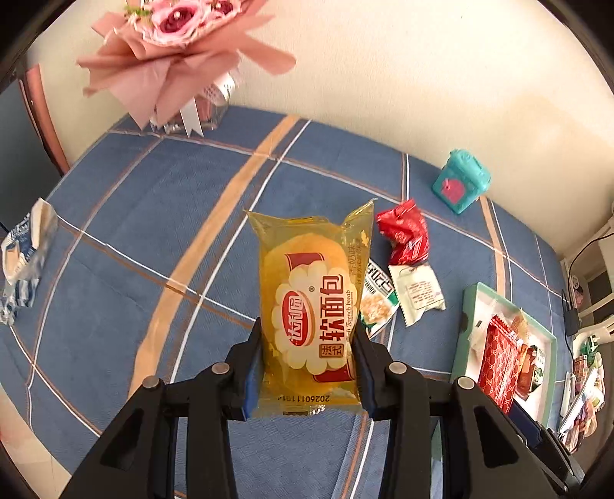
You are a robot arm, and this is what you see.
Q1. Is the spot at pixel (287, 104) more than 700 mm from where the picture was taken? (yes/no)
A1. No.

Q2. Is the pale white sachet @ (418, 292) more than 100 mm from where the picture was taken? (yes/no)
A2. Yes.

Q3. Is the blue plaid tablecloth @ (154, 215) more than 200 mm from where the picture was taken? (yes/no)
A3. Yes.

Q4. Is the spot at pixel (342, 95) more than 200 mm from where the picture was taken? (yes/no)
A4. Yes.

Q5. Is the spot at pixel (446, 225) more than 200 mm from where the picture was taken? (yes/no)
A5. Yes.

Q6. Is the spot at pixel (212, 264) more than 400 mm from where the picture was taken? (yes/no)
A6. No.

